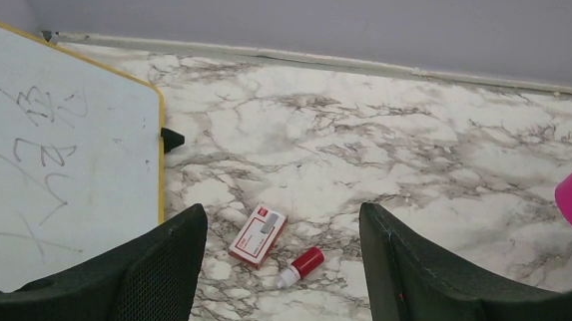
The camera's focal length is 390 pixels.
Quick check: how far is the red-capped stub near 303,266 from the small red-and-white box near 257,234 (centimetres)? About 6 centimetres.
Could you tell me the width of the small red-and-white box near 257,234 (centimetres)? About 4 centimetres.
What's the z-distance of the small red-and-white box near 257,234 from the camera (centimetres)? About 43 centimetres.
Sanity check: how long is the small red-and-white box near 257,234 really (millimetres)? About 65 millimetres.
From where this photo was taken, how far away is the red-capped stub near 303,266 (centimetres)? About 41 centimetres.
